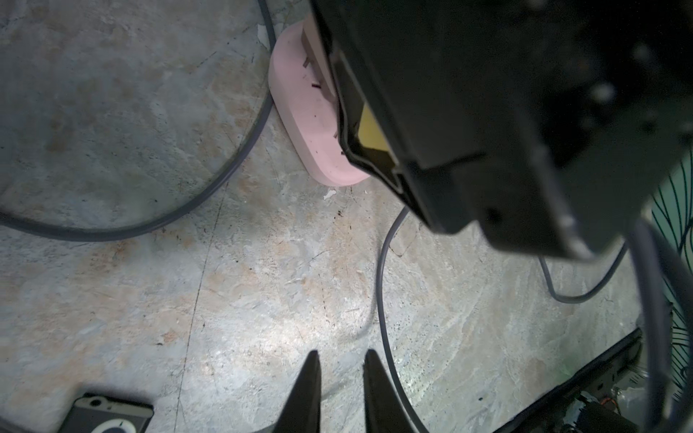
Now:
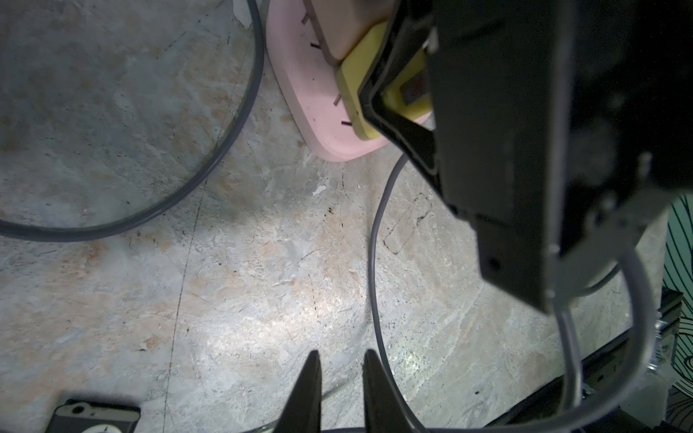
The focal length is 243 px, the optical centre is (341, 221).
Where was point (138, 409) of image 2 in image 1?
[150, 406]
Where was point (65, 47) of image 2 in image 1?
[111, 62]
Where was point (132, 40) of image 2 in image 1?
[169, 58]
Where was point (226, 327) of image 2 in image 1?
[240, 324]
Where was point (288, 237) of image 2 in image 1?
[301, 237]
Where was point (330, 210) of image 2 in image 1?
[339, 213]
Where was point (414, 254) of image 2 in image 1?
[417, 257]
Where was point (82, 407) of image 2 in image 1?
[99, 401]
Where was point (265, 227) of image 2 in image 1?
[280, 227]
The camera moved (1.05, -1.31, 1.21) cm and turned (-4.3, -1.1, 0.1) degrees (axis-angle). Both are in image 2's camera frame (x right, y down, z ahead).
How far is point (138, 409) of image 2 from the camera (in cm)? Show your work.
Match in image 1: (150, 406)
Lens distortion: small, but non-square pixels can throw off triangulation
Depth by eye ≈ 15.3 cm
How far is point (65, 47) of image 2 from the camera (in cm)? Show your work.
Match in image 1: (111, 62)
Lens distortion: small, but non-square pixels can throw off triangulation
Depth by eye ≈ 12.5 cm
